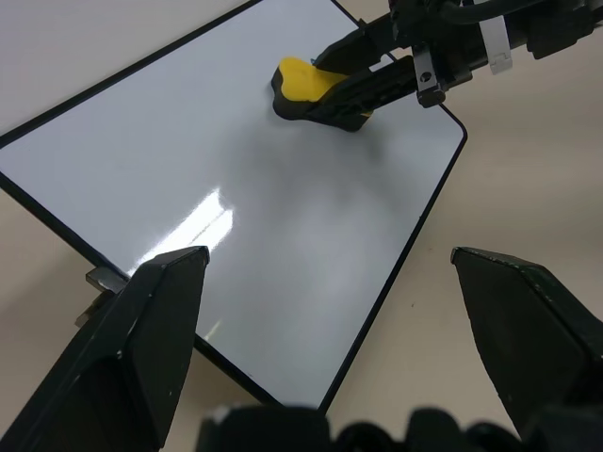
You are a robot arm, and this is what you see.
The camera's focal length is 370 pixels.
Quick one: depth of the glossy black-framed whiteboard @ (141, 151), in centimetres? Answer in JSON.
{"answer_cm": 18.1}
What's the distance to the spot at (270, 245) from the camera position, in centimetres? Answer in JSON.
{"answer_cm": 20.1}
which is nearer, the spot at (252, 24) or the spot at (204, 145)
Answer in JSON.
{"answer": "spot at (204, 145)"}
From the glossy black-framed whiteboard @ (141, 151), how far is the spot at (320, 95), in centimetres? Answer in JSON.
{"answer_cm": 11.5}
How far from the camera would you say the spot at (117, 330) is, in centimetres? Answer in JSON.
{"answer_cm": 6.1}
